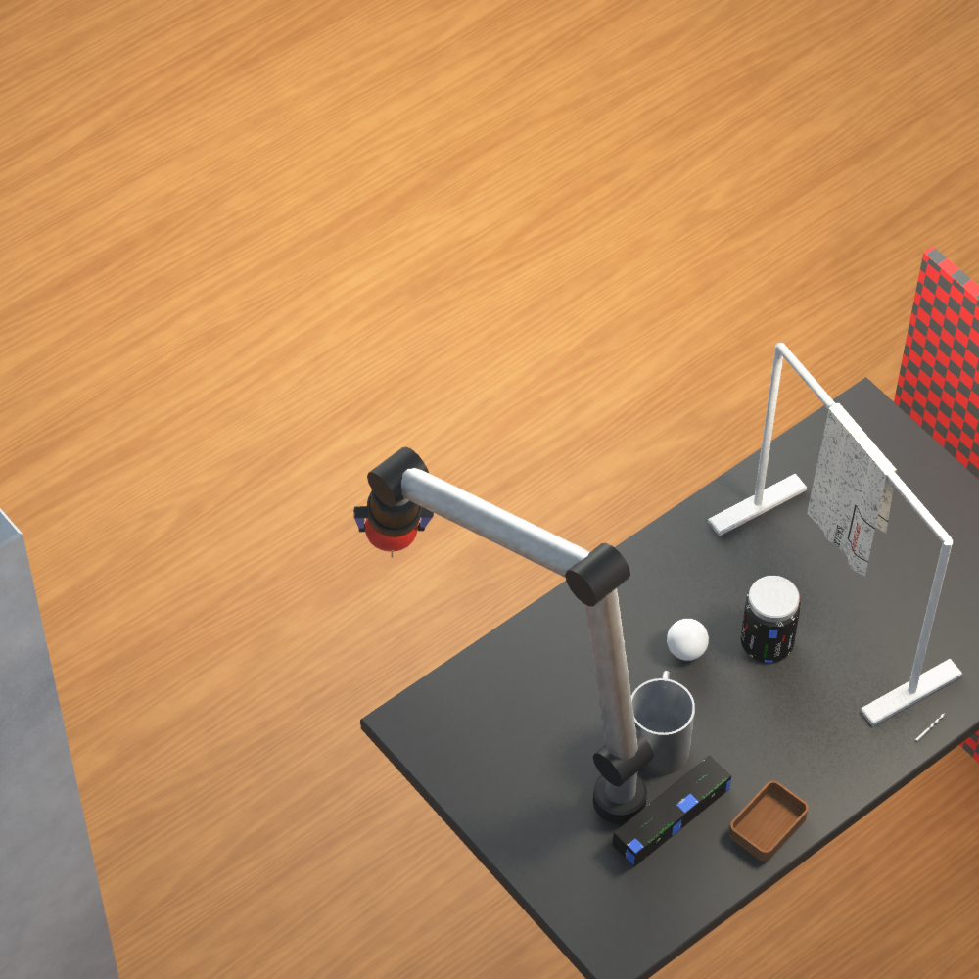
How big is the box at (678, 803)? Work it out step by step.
Real size: about 19.1 cm
Edge pixels: (620, 852), (723, 768)
Size in the image = sqrt((723 - 620)^2 + (852 - 768)^2) = 133 px
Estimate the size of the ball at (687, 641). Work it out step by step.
Real size: about 5.9 cm
Edge pixels: (687, 619), (687, 660)
Size in the image = 660 - 619 = 41 px
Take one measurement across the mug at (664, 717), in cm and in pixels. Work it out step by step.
Real size: about 13.7 cm
Edge pixels: (660, 678), (672, 772)
Size in the image = sqrt((672 - 660)^2 + (772 - 678)^2) = 95 px
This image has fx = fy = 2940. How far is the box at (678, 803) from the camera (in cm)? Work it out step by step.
Distance from the camera = focal length * real size / size in the image = 2940 * 19.1 / 133 = 422.2 cm
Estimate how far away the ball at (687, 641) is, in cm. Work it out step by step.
Distance from the camera = focal length * real size / size in the image = 2940 * 5.9 / 41 = 423.1 cm
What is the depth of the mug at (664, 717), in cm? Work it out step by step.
Distance from the camera = focal length * real size / size in the image = 2940 * 13.7 / 95 = 424.0 cm
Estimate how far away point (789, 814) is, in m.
4.13
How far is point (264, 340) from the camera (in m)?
5.70
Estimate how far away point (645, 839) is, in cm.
406.1
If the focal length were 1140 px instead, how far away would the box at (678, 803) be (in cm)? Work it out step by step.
Distance from the camera = focal length * real size / size in the image = 1140 * 19.1 / 133 = 163.7 cm
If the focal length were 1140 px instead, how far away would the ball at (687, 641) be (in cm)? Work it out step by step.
Distance from the camera = focal length * real size / size in the image = 1140 * 5.9 / 41 = 164.0 cm
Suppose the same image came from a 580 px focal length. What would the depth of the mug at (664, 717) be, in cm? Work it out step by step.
Distance from the camera = focal length * real size / size in the image = 580 * 13.7 / 95 = 83.6 cm
